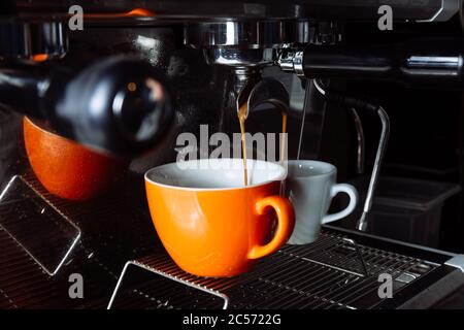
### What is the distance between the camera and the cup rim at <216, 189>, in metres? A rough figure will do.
0.67 m.

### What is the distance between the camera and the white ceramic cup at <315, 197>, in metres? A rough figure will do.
0.78 m.

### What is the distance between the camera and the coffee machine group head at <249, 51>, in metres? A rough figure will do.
0.69 m.

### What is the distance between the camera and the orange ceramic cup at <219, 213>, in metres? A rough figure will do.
0.67 m.

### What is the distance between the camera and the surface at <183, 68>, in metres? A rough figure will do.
0.78 m.

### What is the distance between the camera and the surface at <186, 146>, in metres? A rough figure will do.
0.79 m.

